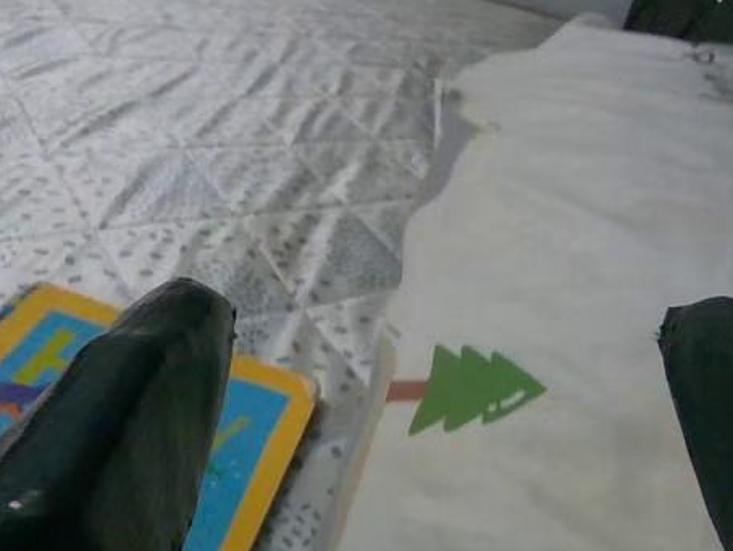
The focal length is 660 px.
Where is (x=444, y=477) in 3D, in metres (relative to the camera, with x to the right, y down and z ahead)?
(0.025, 0.063, 0.204)

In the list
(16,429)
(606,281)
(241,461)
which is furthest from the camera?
(241,461)

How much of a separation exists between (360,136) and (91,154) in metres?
0.25

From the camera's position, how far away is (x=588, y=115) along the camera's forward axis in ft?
1.20

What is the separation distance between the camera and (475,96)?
0.48 m

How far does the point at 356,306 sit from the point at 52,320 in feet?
0.56

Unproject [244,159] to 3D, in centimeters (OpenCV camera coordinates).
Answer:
(-9.9, -9.5, 54.5)

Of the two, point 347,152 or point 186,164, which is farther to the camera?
point 347,152

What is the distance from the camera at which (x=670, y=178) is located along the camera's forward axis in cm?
29.1

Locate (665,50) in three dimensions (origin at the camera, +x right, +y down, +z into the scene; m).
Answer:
(0.210, -0.158, 0.453)

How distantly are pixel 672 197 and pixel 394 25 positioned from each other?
2.594 ft

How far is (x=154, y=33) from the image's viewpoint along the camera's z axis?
734 mm

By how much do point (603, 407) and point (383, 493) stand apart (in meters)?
0.08

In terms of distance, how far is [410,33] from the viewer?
3.194 feet

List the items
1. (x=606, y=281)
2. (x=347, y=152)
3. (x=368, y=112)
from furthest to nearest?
(x=368, y=112) > (x=347, y=152) > (x=606, y=281)

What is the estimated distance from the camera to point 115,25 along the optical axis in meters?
0.73

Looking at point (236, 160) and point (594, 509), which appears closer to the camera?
point (594, 509)

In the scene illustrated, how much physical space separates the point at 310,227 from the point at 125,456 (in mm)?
425

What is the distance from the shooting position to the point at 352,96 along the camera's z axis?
0.71 meters

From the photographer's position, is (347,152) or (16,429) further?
(347,152)

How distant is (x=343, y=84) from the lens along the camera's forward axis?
0.73 m

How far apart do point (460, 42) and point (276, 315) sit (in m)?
0.72

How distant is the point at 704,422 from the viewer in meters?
0.09
